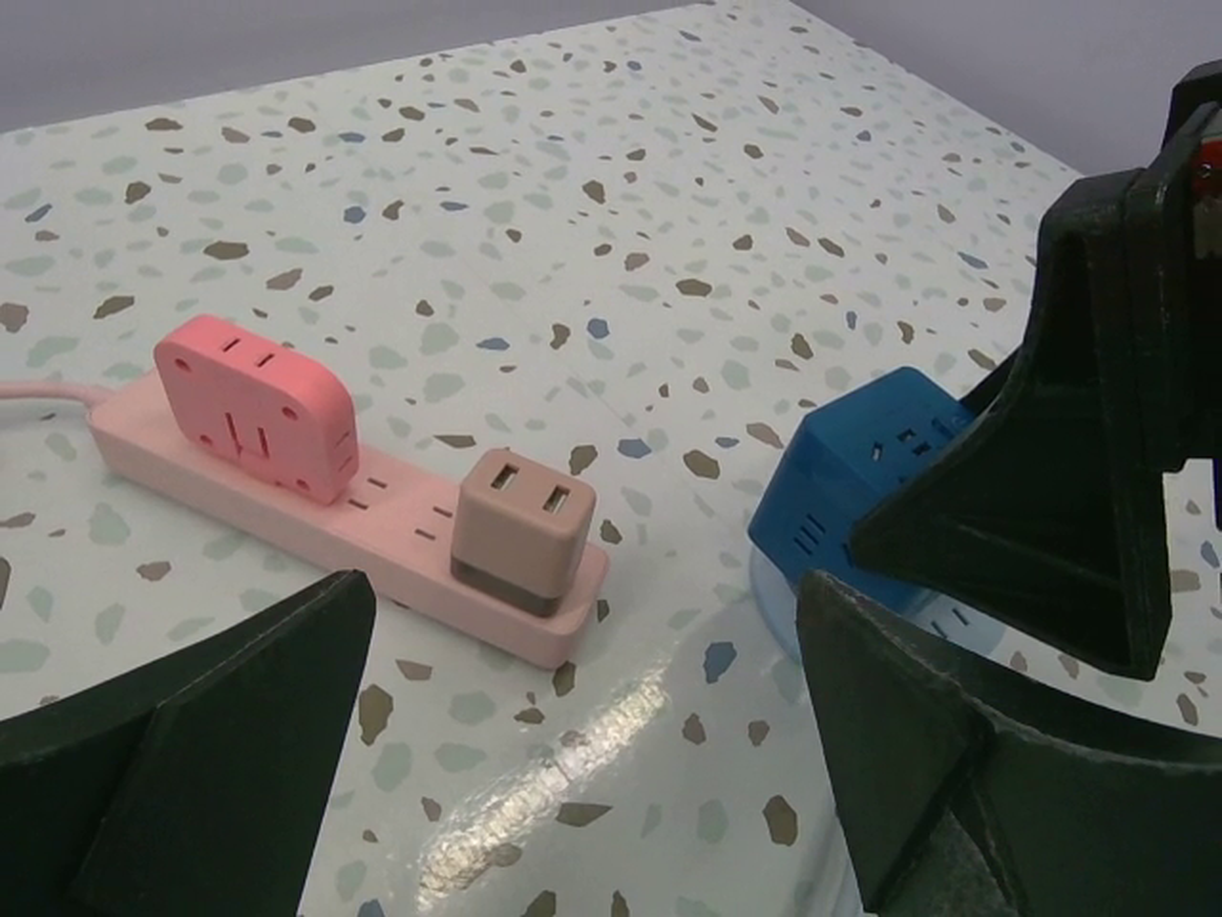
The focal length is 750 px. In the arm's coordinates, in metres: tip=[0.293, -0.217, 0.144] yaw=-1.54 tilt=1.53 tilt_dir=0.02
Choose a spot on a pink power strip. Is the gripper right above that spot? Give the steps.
Pink power strip: at (388, 526)
Where the gripper would land: (542, 787)
Error right in the picture ≈ -0.062 m
Error up in the picture ≈ 0.077 m
Picture right, in the arm's axes = (cos(yaw), sin(yaw)) = (cos(-1.54), sin(-1.54)) = (0.031, -1.000)
Picture up, in the arm's axes = (-sin(yaw), cos(yaw)) = (1.000, 0.031)
Move = error right × picture right + error up × picture up = -0.062 × (0.031, -1.000) + 0.077 × (1.000, 0.031) = (0.075, 0.064) m
Goal = tip + move = (0.293, -0.217) + (0.075, 0.064) = (0.368, -0.153) m
Length of the move = √(0.075² + 0.064²) = 0.099 m
Lined up (within 0.02 m)? 0.099 ≥ 0.02, so no
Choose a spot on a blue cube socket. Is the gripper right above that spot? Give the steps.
Blue cube socket: at (850, 453)
Where the gripper would land: (542, 787)
Error right in the picture ≈ 0.080 m
Error up in the picture ≈ 0.066 m
Picture right, in the arm's axes = (cos(yaw), sin(yaw)) = (cos(-1.54), sin(-1.54)) = (0.031, -1.000)
Picture up, in the arm's axes = (-sin(yaw), cos(yaw)) = (1.000, 0.031)
Move = error right × picture right + error up × picture up = 0.080 × (0.031, -1.000) + 0.066 × (1.000, 0.031) = (0.068, -0.078) m
Goal = tip + move = (0.293, -0.217) + (0.068, -0.078) = (0.361, -0.295) m
Length of the move = √(0.068² + (-0.078)²) = 0.103 m
Lined up (within 0.02 m)? 0.103 ≥ 0.02, so no
